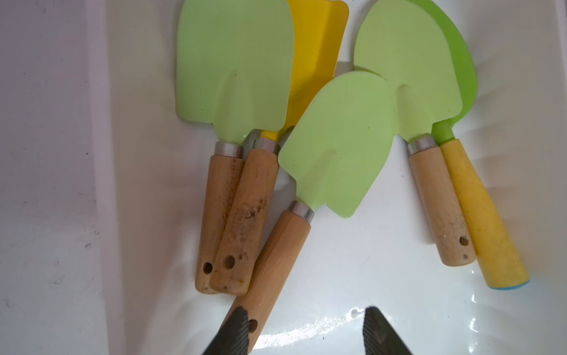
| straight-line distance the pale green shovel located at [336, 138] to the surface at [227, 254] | 10.1 cm |
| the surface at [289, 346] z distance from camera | 17.6 cm |
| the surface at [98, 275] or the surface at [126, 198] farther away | the surface at [98, 275] |
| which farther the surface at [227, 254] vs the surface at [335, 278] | the surface at [335, 278] |
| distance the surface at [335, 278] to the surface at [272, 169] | 8.9 cm |
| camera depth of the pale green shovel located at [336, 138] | 17.4 cm |
